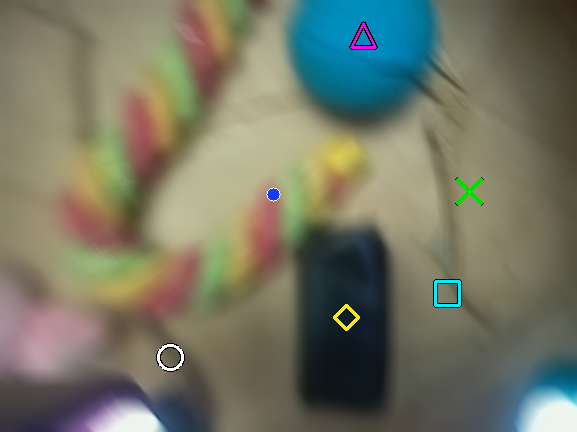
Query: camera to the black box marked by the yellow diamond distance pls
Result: Around 11.2cm.
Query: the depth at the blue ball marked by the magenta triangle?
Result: 11.5cm.
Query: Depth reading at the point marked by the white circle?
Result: Around 14.8cm.
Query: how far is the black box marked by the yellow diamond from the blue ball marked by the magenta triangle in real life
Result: Just about 7.0cm.
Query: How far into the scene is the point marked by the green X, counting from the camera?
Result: Roughly 14.2cm from the viewpoint.
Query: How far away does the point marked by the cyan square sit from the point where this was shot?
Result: 14.6cm, roughly.
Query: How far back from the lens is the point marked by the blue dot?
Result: Maybe 13.9cm.
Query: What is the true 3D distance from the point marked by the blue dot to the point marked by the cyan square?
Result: Best guess: 6.4cm.
